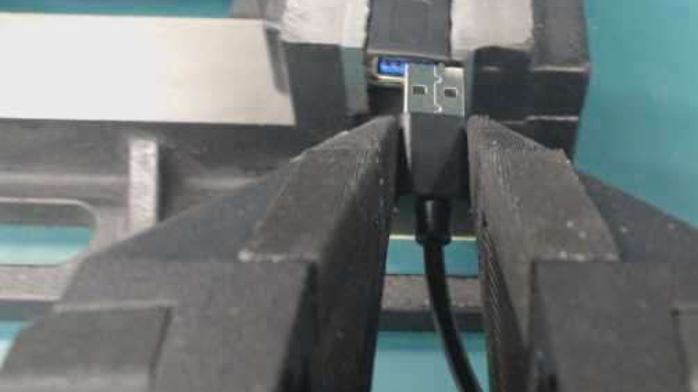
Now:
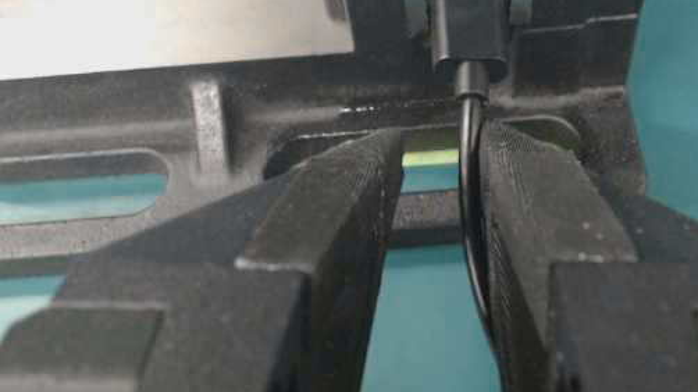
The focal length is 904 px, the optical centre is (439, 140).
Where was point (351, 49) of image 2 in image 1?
[292, 122]
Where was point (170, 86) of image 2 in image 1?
[109, 141]
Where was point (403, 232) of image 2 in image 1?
hidden
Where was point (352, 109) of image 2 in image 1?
hidden
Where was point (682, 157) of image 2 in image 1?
hidden
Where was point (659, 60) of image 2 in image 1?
[606, 165]
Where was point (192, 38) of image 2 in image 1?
[137, 95]
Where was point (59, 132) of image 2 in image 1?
out of view
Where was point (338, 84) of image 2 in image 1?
[278, 155]
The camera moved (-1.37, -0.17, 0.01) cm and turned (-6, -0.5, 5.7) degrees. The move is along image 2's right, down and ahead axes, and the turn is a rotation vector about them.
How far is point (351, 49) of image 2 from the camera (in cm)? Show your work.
Match in image 1: (292, 122)
Lens distortion: small
With the camera's turn undone = (292, 122) rotated by (6, 0.5, -5.7) degrees = (293, 41)
Parallax in x = 293 - 351 = -58 px
Pixels from centre = 293 - 439 = -146 px
Depth = (focal length × move right - pixels from centre × move ahead) / parallax = (904 × (-1.37) - (-146) × 0.01) / (-58) = (-1238.48 - (-1.46)) / (-58) = -1237.02 / (-58) = 21.3 cm
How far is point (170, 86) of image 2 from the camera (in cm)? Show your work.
Match in image 1: (109, 141)
Lens distortion: small
With the camera's turn undone = (109, 141) rotated by (6, 0.5, -5.7) degrees = (114, 79)
Parallax in x = 114 - 170 = -56 px
Pixels from centre = 114 - 439 = -325 px
Depth = (focal length × move right - pixels from centre × move ahead) / parallax = (904 × (-1.37) - (-325) × 0.01) / (-56) = (-1238.48 - (-3.25)) / (-56) = -1235.23 / (-56) = 22.1 cm
